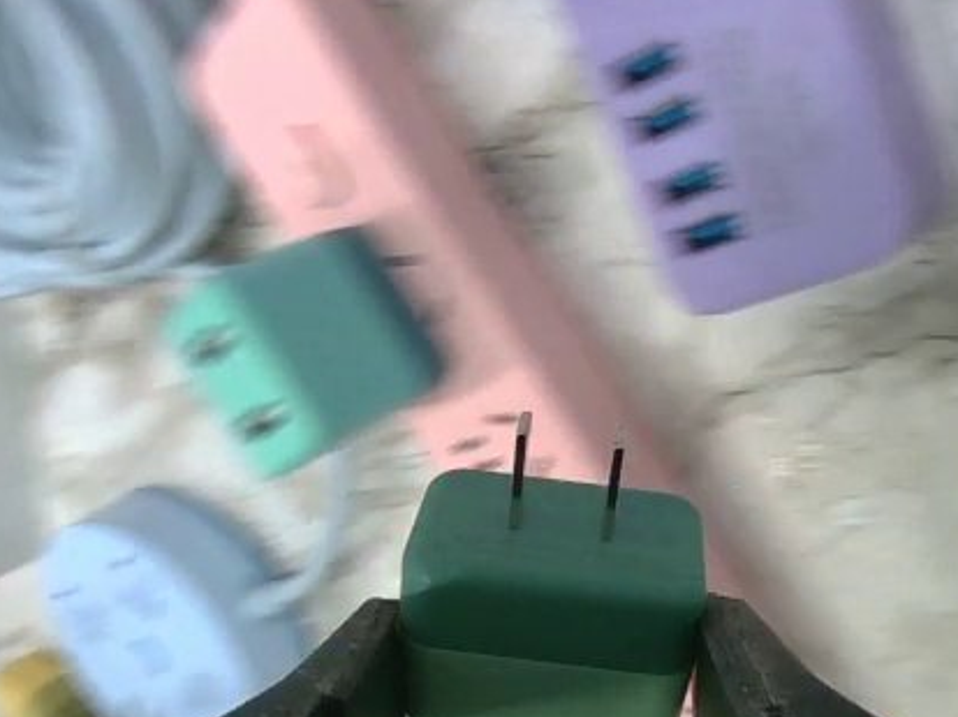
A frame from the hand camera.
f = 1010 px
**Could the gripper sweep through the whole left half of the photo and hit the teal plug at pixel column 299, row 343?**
yes

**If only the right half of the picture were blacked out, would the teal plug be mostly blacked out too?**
no

